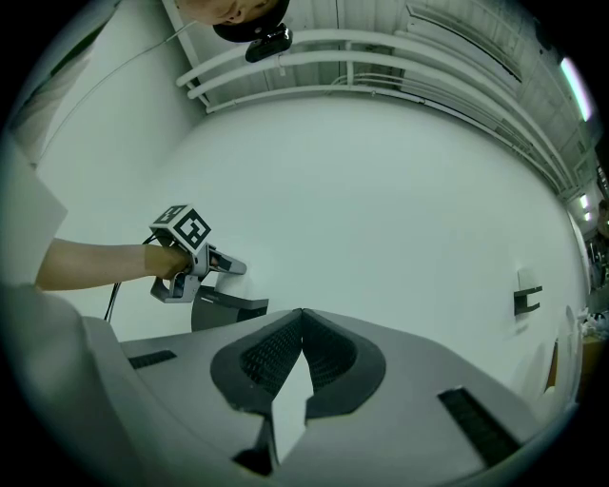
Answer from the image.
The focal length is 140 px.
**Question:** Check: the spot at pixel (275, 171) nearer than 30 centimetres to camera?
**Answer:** no

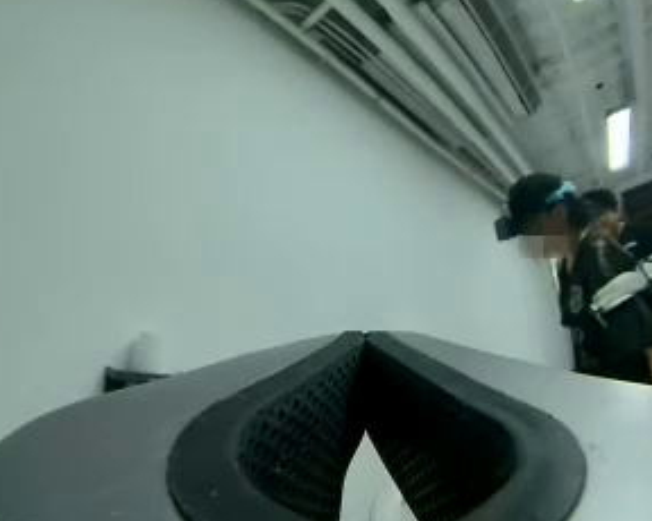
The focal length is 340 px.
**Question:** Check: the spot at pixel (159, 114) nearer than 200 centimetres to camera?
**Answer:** yes

